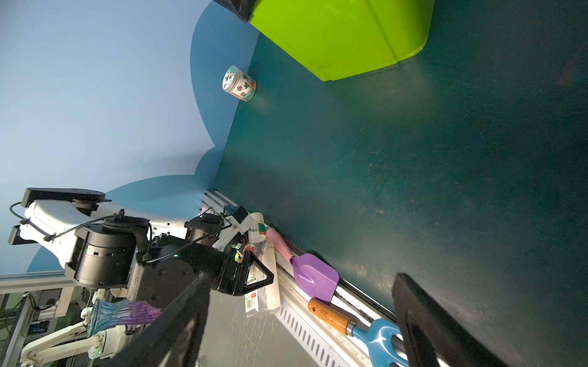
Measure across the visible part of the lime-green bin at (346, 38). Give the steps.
Physical size ~ 26.5 cm
Opposite edges: (271, 40), (426, 40)
Size in pixels = 426 - 271 = 155 px
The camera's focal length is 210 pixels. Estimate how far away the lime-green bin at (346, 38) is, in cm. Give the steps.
Depth = focal length * physical size / size in pixels = 210 * 26.5 / 155 = 35.9 cm
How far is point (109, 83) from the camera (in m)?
0.58
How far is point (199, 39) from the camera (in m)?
0.70
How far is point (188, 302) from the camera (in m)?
0.08
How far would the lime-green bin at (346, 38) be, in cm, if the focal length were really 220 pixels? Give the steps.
Depth = focal length * physical size / size in pixels = 220 * 26.5 / 155 = 37.6 cm
